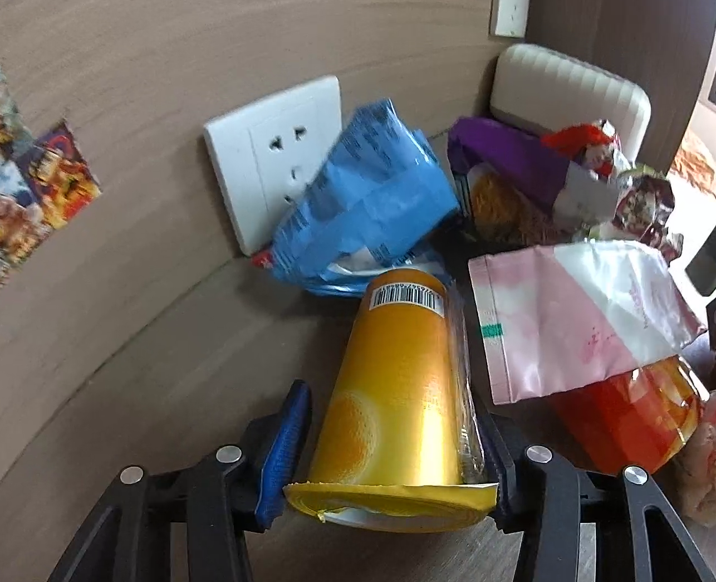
**Question:** What is the depth value of pixel (543, 293)?
**Answer:** 95 millimeters from the camera.

**Question:** Pixel (494, 471) — depth?
**Answer:** 68 millimeters or so.

**Question:** closest to cam between pixel (448, 551) and pixel (663, 213)?
**Answer:** Pretty sure it's pixel (448, 551).

**Question:** distance camera pixel (328, 272)
**Answer:** 127 millimeters.

**Question:** From where this photo was taken, how far away is pixel (655, 382)?
**Answer:** 81 millimeters.

**Question:** Can you tell how far pixel (394, 579) is from the camera?
**Answer:** Maybe 85 millimeters.

